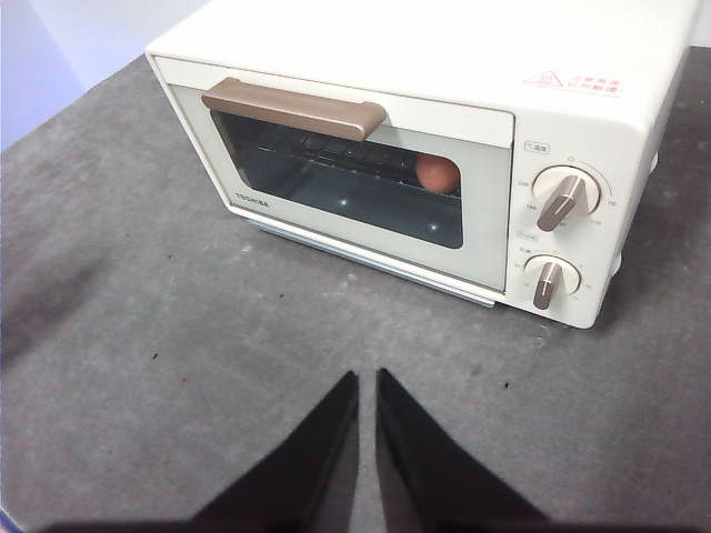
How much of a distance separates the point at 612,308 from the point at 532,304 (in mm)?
79

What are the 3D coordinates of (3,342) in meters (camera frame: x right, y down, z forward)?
(-0.348, 0.075, 0.485)

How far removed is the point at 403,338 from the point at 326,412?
0.322m

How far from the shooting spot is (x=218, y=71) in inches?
14.43

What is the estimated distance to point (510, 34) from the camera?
0.990 ft

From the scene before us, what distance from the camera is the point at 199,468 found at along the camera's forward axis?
37.2cm

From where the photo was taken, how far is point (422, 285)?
0.447m

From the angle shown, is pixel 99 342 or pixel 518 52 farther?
pixel 99 342

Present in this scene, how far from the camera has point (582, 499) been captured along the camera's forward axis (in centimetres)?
31.8

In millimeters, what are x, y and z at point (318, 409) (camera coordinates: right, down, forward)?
(-9, 29, 99)

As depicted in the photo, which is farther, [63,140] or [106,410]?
[63,140]

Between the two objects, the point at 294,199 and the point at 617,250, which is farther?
the point at 294,199

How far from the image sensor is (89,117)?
2.449 ft

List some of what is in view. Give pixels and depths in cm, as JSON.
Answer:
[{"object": "oven", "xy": [444, 133], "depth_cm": 29.8}, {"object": "egg", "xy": [439, 173], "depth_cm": 33.3}]

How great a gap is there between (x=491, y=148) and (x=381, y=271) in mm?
200

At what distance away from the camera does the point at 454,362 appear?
394 mm

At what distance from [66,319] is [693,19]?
56.1 centimetres

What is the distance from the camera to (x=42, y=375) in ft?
1.479
